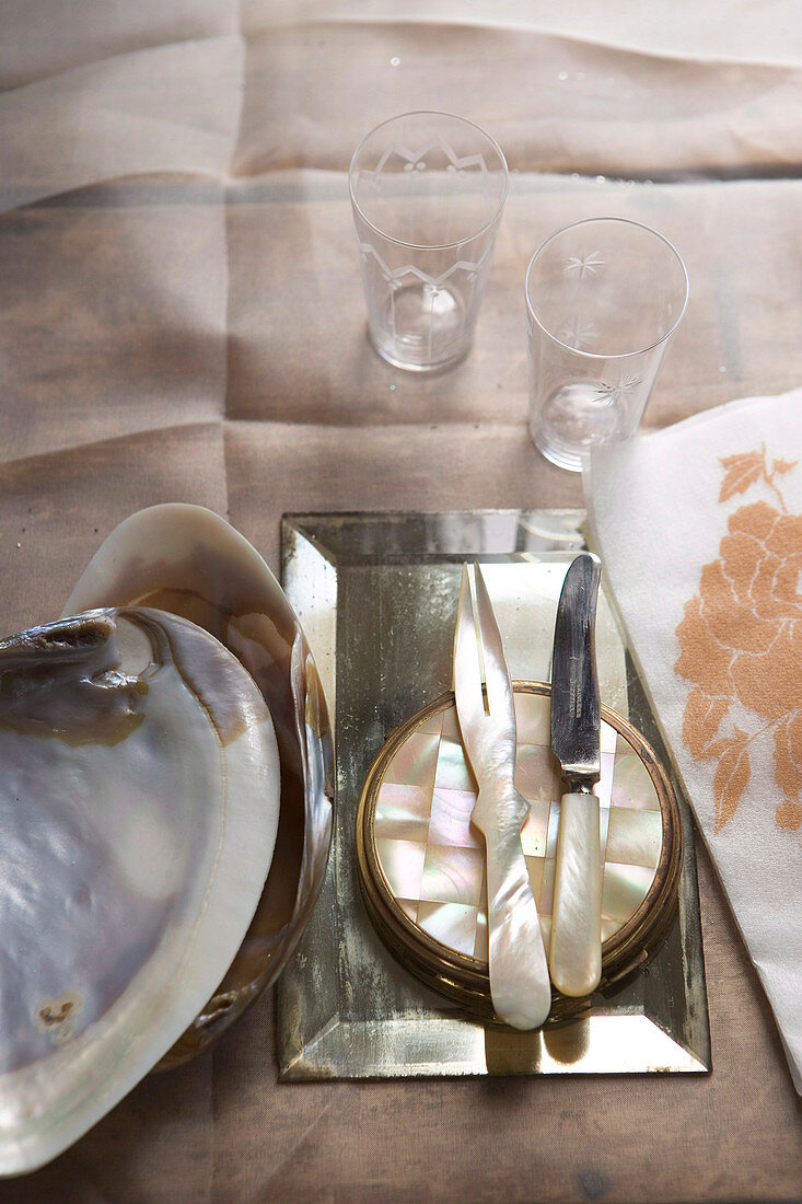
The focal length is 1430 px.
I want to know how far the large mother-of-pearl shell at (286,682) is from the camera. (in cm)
36.4 cm.
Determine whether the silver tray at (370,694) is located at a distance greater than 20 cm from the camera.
Yes.
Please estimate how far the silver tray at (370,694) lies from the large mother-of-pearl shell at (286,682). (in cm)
4.7 cm.
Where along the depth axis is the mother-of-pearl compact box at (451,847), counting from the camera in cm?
36.8 cm.
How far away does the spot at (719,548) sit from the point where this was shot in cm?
42.6 cm.
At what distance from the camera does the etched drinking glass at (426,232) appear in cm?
47.2 cm.
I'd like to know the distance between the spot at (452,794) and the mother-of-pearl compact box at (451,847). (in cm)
1.5 cm.
